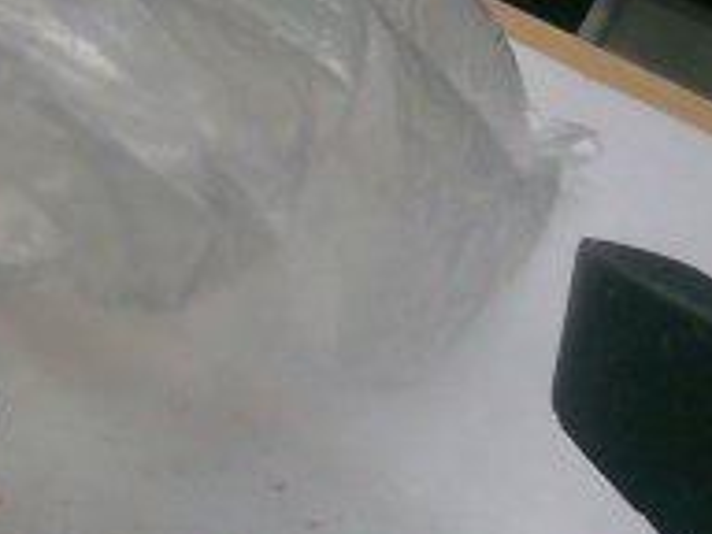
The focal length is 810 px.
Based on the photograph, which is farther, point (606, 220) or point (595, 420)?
point (606, 220)

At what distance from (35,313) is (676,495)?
0.535ft

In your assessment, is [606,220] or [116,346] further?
[606,220]

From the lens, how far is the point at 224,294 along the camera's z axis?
0.230 meters

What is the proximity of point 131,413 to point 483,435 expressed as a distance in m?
0.094

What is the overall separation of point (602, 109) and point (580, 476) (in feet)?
0.739

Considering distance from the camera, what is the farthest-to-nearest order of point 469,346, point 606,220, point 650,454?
point 606,220 > point 469,346 > point 650,454

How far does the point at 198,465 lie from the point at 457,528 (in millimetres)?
63

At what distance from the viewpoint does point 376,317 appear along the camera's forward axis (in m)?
0.243

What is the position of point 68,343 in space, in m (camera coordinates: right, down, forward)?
(-0.074, 0.020, 0.198)

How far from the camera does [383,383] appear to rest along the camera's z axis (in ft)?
0.741

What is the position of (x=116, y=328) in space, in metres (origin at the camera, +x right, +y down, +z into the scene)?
(-0.063, 0.016, 0.207)

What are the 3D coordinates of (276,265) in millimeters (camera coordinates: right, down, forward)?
(-24, -1, 240)

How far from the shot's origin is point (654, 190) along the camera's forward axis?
0.357m

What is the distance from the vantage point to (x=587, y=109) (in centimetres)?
39.7

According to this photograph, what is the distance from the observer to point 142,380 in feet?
0.650

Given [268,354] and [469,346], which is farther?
[469,346]

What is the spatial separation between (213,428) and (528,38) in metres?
0.364

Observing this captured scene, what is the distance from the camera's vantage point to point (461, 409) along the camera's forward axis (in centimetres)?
22.8

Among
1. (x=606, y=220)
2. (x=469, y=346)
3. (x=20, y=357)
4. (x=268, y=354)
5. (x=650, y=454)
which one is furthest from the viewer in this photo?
(x=606, y=220)

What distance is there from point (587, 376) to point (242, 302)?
0.465 ft

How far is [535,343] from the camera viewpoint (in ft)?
0.851

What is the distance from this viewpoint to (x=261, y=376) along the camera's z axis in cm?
21.2
